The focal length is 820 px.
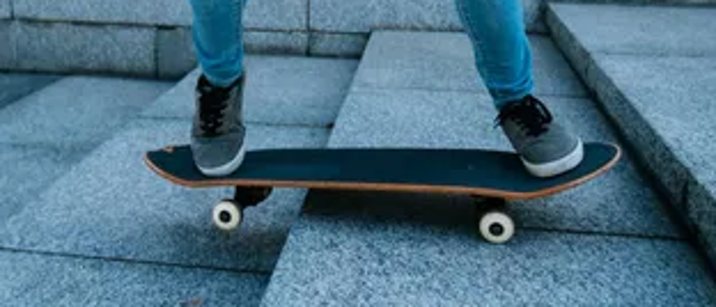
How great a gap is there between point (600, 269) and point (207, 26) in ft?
3.67

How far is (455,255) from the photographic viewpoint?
6.44ft

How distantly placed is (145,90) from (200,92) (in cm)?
285

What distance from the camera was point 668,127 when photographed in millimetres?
2453

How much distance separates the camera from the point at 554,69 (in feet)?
13.1

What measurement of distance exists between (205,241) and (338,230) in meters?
0.48

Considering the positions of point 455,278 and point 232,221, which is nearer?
point 455,278

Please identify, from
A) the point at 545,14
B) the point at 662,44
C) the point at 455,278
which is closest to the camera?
the point at 455,278

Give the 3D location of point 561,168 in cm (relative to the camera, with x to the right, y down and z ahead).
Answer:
(52, 4, 212)

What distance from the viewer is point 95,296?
6.63 feet

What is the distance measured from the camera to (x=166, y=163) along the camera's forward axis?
2.35 meters

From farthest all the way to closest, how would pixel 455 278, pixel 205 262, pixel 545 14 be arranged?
1. pixel 545 14
2. pixel 205 262
3. pixel 455 278

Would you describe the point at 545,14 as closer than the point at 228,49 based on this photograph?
No

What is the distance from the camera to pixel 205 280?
212 centimetres

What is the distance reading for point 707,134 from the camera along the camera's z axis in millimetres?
2378

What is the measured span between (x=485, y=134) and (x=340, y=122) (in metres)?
0.52

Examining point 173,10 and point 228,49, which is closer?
point 228,49

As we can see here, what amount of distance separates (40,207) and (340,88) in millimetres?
1998

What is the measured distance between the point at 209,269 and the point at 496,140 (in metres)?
1.10

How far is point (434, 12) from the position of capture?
492cm

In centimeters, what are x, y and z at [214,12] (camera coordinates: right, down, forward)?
(-36, -35, 203)

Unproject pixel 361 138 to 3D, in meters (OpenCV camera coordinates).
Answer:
(0.01, -0.05, 2.77)

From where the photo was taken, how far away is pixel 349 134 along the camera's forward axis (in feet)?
9.30
